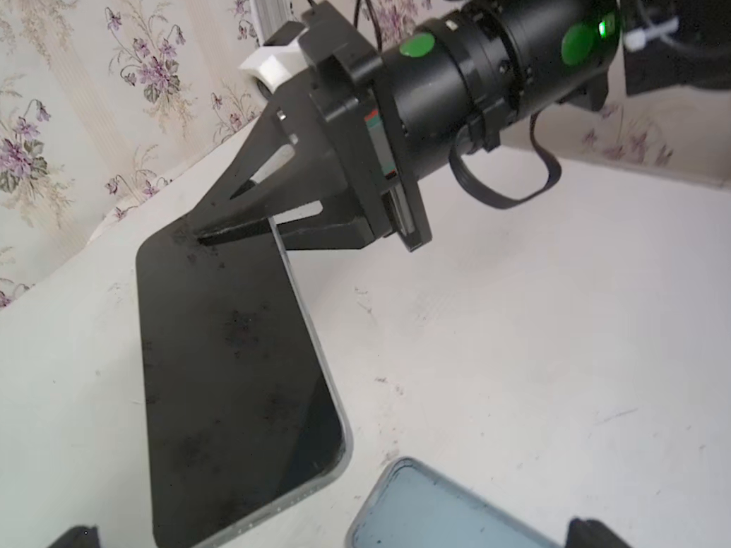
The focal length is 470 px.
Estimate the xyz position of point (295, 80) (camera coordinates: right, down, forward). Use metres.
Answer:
(-0.034, -0.085, 0.224)

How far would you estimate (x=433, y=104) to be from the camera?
0.20 meters

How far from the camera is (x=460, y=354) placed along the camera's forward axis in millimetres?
406

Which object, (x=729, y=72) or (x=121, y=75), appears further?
(x=121, y=75)

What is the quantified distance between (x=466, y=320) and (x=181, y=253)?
279 millimetres

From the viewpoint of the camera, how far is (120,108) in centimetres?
62.5

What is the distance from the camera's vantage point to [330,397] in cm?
15.3

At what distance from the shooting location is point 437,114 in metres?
0.20

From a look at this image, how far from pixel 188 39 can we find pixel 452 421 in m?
0.62

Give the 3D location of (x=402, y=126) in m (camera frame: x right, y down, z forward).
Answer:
(0.014, -0.058, 0.201)

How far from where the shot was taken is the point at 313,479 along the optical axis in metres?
0.14

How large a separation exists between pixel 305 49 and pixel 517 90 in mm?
93

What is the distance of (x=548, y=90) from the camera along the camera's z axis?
21.7 cm

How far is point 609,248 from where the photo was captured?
1.543 ft

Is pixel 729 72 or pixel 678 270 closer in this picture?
pixel 729 72

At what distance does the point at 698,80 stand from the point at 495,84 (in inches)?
2.81

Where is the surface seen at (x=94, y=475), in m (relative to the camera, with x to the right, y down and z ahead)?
(-0.218, 0.151, 0.366)

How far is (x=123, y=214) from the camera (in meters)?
0.65

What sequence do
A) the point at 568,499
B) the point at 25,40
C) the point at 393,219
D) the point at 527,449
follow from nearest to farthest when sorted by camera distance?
the point at 393,219 < the point at 568,499 < the point at 527,449 < the point at 25,40

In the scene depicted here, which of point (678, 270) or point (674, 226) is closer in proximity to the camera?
point (678, 270)

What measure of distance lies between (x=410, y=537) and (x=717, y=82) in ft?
0.91

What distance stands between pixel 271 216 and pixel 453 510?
22.7 cm

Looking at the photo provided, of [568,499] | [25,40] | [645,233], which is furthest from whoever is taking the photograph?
[25,40]
